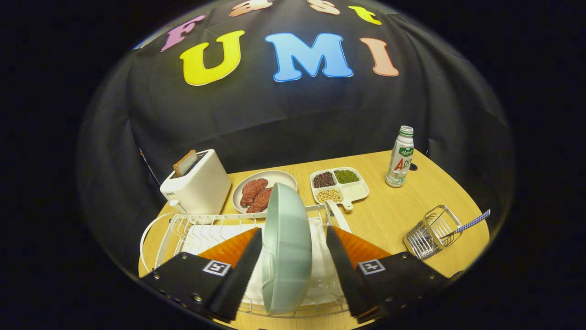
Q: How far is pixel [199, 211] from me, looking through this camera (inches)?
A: 12.4 inches
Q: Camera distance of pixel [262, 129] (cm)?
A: 58.9 centimetres
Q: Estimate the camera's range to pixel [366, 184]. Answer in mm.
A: 435 millimetres
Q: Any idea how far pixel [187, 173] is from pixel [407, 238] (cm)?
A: 54.4 centimetres
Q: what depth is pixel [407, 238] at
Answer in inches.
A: 8.5 inches
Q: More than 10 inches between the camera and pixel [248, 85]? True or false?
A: true
